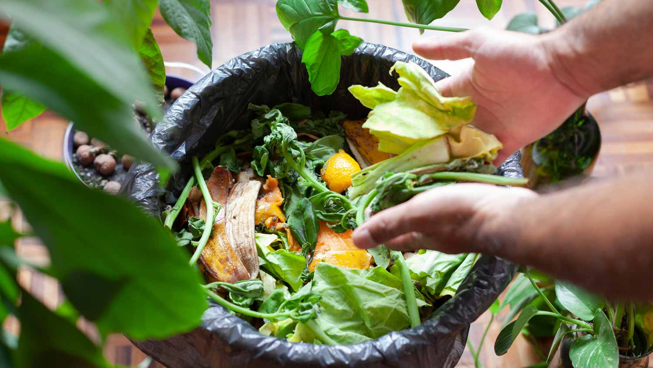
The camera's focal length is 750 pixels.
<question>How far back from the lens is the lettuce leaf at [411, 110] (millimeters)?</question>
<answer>Maybe 752 millimeters.</answer>
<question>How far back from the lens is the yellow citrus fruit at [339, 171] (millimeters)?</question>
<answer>Maybe 902 millimeters.</answer>
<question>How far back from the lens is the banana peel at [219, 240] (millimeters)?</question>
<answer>Maybe 842 millimeters.</answer>
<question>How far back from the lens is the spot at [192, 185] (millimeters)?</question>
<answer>Maybe 896 millimeters.</answer>
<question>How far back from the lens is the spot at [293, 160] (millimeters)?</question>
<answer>Maybe 892 millimeters.</answer>
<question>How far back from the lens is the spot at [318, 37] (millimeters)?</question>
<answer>Maybe 869 millimeters.</answer>
